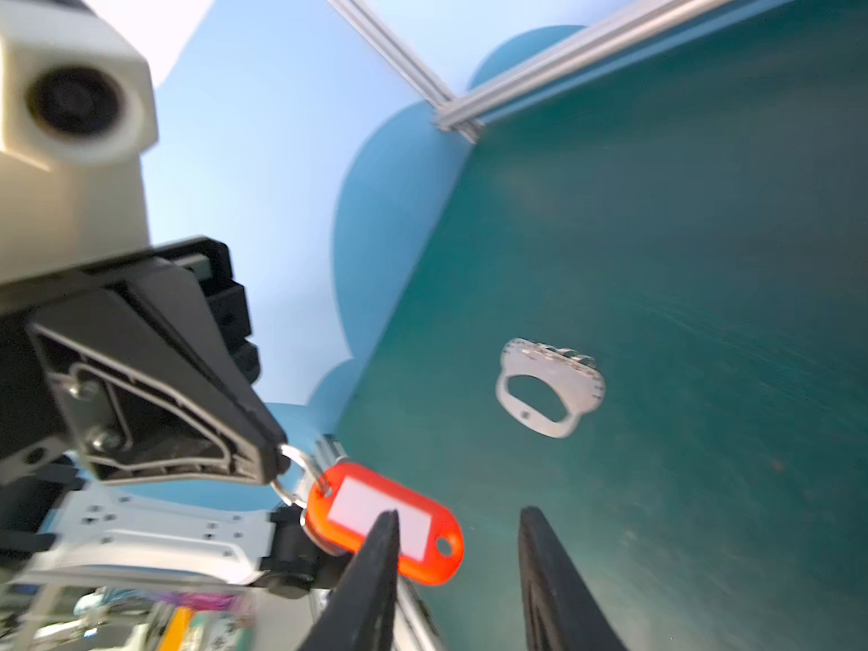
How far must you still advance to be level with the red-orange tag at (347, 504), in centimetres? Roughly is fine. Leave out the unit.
2
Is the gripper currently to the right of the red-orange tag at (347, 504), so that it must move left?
Yes.
